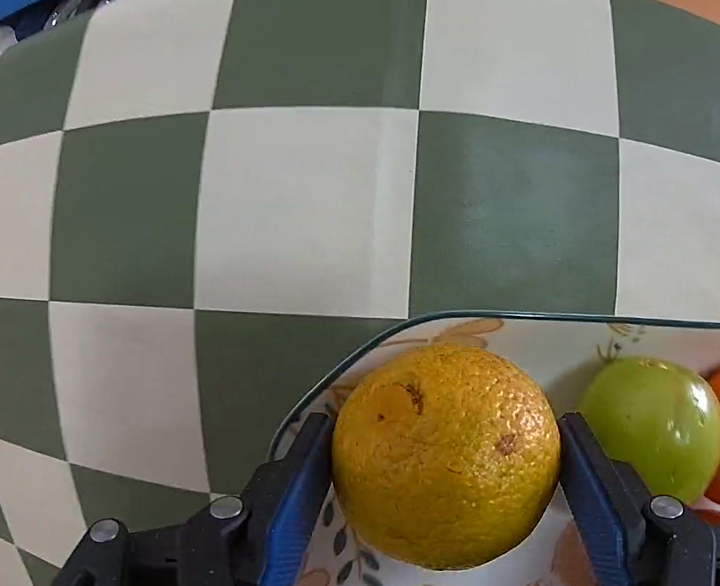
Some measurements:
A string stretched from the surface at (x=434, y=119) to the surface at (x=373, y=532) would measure 13.5 centimeters.
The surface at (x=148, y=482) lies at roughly 16.6 centimeters from the camera.
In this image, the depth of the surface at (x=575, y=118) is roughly 14.6 centimeters.
